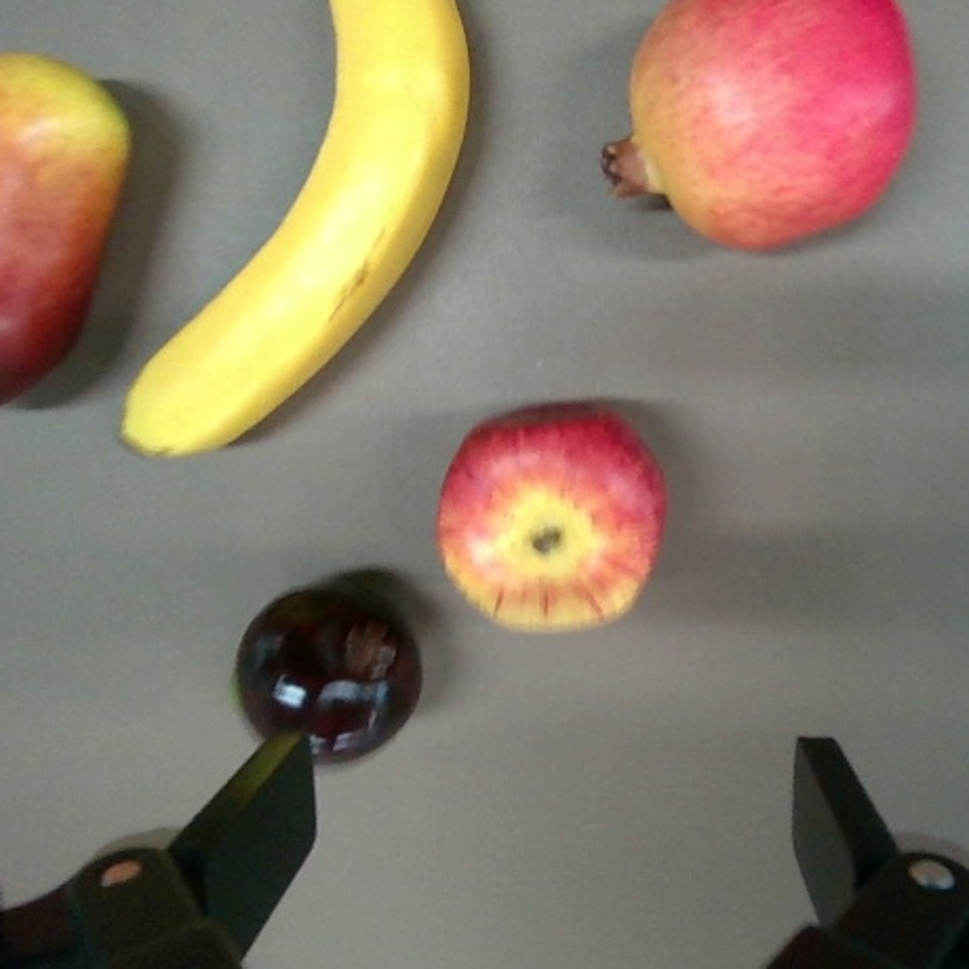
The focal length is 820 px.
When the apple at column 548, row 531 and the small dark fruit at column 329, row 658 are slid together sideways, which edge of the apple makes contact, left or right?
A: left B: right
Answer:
A
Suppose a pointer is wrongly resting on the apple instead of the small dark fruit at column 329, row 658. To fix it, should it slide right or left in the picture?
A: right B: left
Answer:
B
